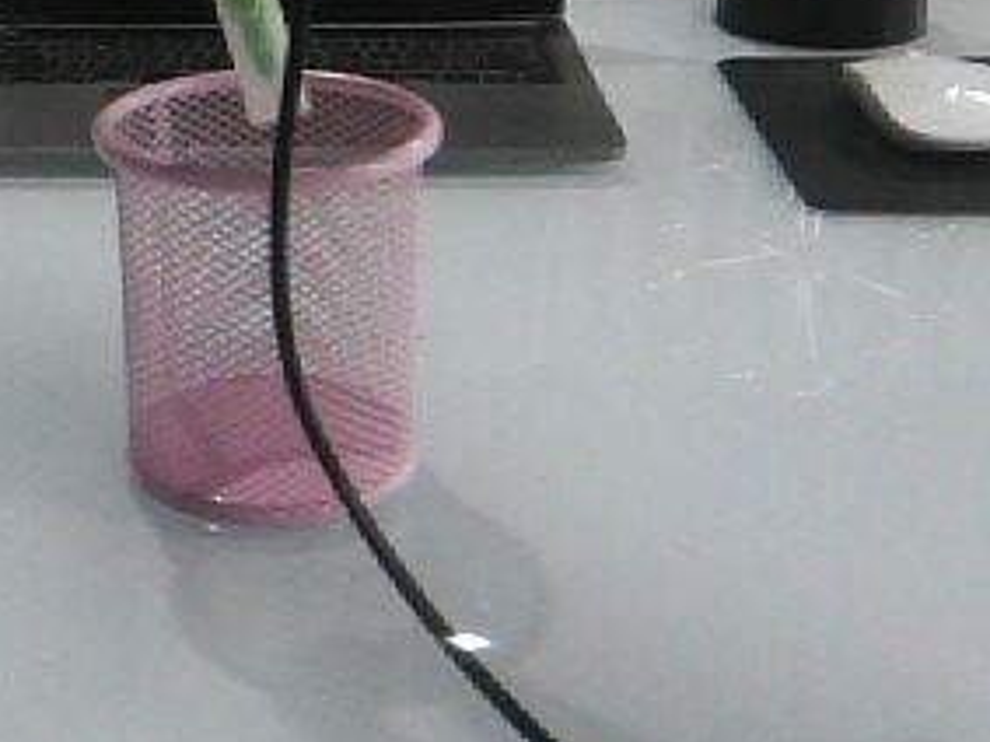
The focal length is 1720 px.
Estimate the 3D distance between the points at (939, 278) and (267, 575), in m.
0.298
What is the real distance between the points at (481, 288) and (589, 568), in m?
0.178
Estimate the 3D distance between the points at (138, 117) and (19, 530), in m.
0.115
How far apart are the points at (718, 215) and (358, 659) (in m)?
0.314
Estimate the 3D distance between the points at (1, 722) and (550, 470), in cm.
17.3
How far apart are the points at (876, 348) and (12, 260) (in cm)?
29.7
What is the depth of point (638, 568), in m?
0.431
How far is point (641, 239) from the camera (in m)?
0.630
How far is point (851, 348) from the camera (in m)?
0.546
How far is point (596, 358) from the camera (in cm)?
54.2
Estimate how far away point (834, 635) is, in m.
0.403
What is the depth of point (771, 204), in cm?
65.9
